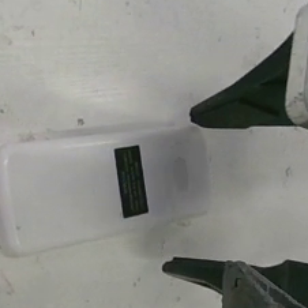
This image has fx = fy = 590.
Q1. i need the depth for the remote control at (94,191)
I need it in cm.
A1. 30.1

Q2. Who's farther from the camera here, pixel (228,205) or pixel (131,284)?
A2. pixel (228,205)

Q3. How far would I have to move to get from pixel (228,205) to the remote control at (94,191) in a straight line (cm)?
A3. 11.5

